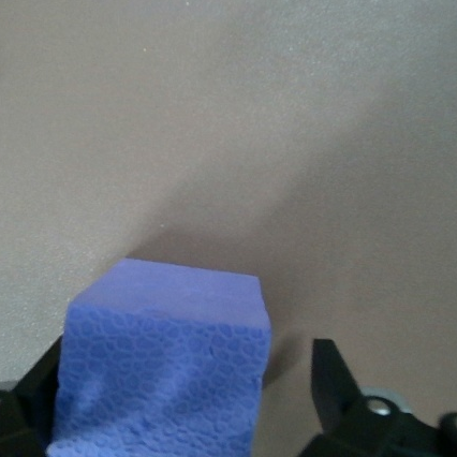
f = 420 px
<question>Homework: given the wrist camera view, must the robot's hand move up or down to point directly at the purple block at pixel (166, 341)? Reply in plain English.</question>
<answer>To point straight at the purple block at pixel (166, 341), the robot's hand shifts in its camera picture up.</answer>
